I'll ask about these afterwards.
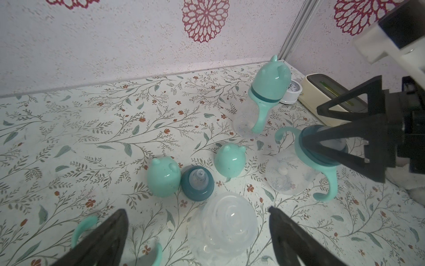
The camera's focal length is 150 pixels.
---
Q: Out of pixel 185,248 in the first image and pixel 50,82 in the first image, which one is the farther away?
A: pixel 50,82 in the first image
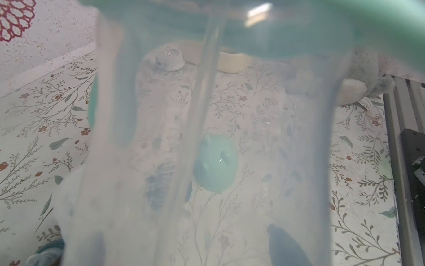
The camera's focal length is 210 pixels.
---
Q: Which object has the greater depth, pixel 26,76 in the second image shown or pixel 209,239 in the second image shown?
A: pixel 26,76 in the second image shown
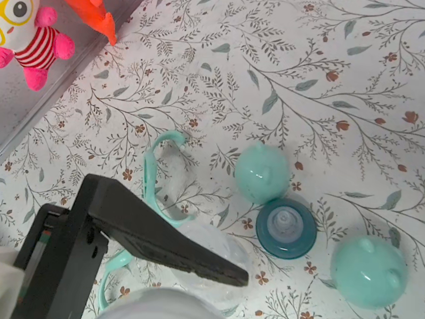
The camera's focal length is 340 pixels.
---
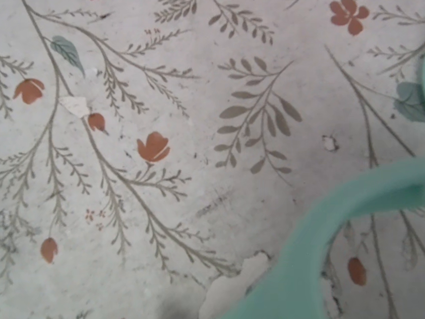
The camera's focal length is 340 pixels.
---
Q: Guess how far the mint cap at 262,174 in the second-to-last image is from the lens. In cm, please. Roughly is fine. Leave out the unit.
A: 41
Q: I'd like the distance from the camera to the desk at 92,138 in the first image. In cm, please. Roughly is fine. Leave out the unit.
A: 34
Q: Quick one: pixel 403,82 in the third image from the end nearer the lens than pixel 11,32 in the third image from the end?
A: no
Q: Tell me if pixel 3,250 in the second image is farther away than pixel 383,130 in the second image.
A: no
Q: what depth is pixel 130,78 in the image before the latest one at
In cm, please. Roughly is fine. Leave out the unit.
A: 59
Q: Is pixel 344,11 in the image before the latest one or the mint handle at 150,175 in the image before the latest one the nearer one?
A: mint handle at 150,175 in the image before the latest one
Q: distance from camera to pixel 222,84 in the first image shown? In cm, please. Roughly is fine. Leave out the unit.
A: 52
